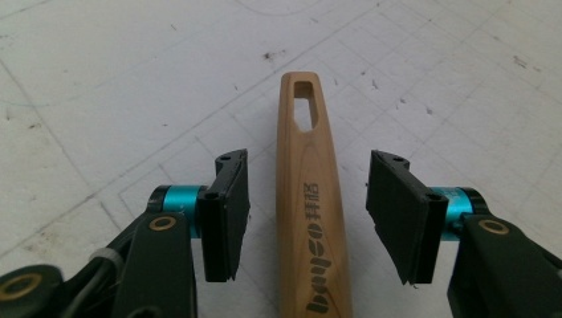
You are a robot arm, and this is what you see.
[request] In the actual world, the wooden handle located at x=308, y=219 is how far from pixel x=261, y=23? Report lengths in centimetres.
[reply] roughly 12.6 cm
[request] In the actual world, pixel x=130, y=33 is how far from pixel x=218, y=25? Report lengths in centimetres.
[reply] roughly 4.8 cm
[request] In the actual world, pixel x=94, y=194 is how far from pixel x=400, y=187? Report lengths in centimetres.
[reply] roughly 11.6 cm
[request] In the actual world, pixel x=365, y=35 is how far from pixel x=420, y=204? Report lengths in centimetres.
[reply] roughly 13.2 cm
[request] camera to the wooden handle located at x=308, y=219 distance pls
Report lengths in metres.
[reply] roughly 0.094 m
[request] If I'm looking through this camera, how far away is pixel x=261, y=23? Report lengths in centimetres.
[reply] roughly 16.8 cm
